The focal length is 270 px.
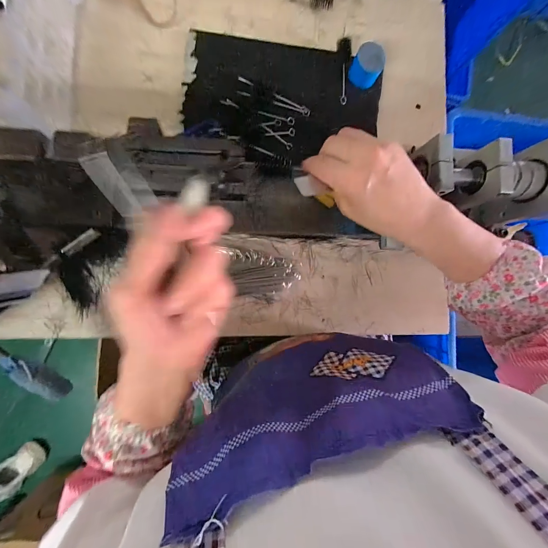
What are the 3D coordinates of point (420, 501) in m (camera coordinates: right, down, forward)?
(0.079, 0.123, 0.144)

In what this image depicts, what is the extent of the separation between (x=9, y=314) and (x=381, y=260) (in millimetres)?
559

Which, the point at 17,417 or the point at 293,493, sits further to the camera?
the point at 17,417

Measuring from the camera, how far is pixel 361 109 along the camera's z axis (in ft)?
1.47

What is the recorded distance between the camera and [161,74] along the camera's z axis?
417 millimetres

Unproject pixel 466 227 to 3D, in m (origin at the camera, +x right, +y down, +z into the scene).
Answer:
(0.175, -0.043, 0.244)

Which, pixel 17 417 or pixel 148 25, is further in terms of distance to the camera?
pixel 17 417

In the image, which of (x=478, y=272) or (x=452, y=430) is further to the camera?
(x=478, y=272)

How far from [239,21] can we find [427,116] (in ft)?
1.17

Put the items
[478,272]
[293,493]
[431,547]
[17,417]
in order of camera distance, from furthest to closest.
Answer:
[17,417], [478,272], [293,493], [431,547]

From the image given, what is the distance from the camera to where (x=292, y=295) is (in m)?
0.43

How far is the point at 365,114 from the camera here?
447 mm

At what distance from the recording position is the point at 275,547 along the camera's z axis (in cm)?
14.4

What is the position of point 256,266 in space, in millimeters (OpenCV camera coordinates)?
(-28, -12, 411)

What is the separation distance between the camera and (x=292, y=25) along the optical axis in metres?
0.45

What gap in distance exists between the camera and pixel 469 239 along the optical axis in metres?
0.24

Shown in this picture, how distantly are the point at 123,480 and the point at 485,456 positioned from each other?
279 millimetres

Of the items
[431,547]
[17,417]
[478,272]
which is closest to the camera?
[431,547]

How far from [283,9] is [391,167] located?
43.6 cm

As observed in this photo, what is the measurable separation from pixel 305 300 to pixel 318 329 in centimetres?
5.2

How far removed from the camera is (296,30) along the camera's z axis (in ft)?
1.47

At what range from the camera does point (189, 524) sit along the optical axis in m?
0.16

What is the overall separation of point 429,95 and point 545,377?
19.05 inches
